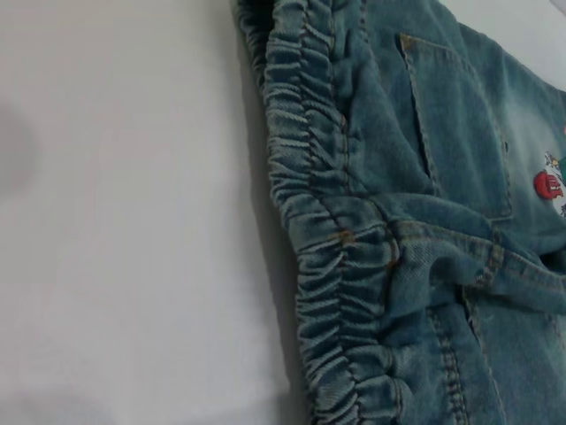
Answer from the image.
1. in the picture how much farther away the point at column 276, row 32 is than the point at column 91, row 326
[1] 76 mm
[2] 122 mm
1
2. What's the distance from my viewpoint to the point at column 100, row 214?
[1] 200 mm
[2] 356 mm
1
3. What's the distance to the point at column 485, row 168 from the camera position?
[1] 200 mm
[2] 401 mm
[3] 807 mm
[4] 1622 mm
2
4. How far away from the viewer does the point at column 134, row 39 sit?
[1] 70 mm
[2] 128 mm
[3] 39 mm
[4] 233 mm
4
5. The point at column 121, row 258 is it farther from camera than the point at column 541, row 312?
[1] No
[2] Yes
1
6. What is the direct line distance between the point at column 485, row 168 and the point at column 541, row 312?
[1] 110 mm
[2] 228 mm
1
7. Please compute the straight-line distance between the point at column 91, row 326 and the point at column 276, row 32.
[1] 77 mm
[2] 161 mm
2
